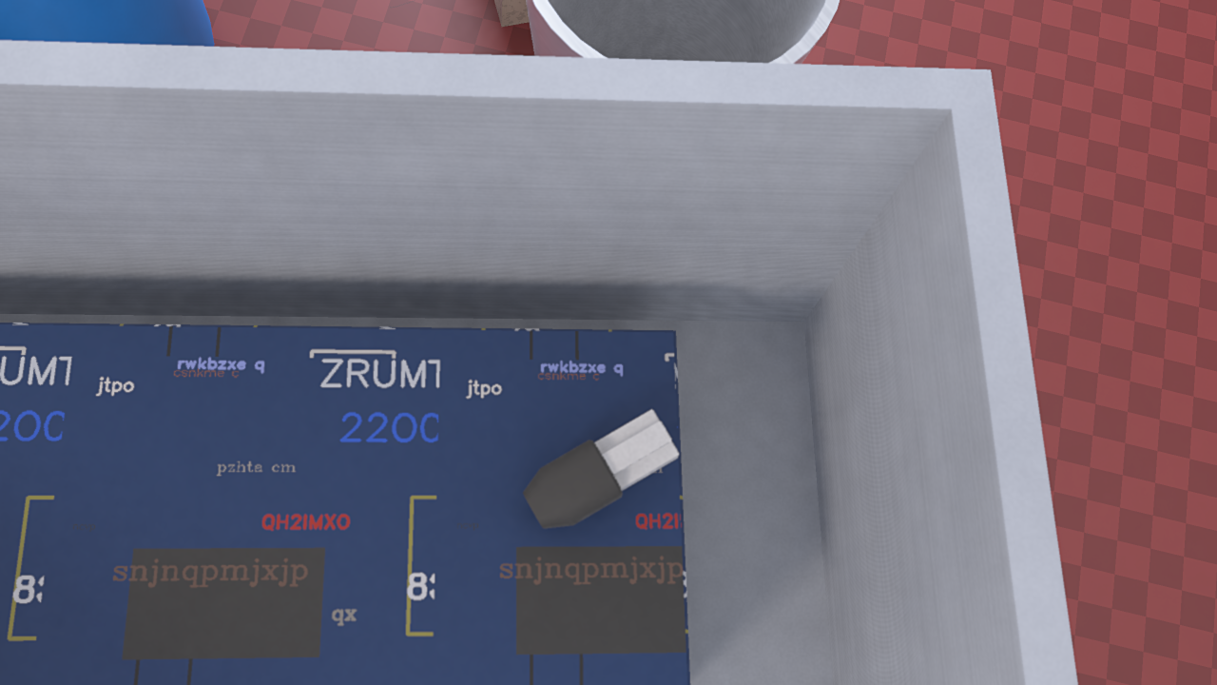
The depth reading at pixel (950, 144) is 239 millimetres.
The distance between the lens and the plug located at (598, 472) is 271 millimetres.
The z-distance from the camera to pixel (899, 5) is 390 millimetres.
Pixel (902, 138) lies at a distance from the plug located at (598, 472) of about 94 millimetres.
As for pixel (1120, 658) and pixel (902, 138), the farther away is pixel (1120, 658).
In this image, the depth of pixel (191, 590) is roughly 271 millimetres.
